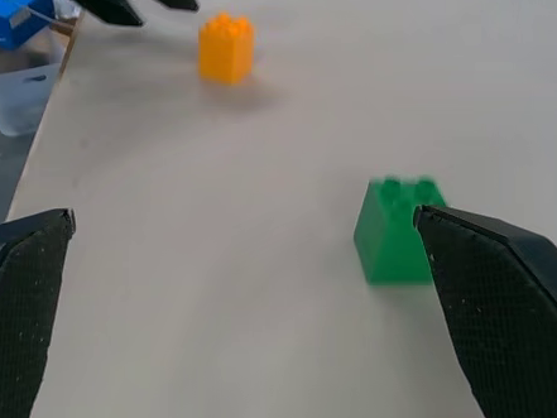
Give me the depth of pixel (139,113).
322 millimetres
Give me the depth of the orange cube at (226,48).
341 millimetres
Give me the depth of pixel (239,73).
361 millimetres
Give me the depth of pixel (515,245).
78 millimetres
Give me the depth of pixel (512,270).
76 millimetres
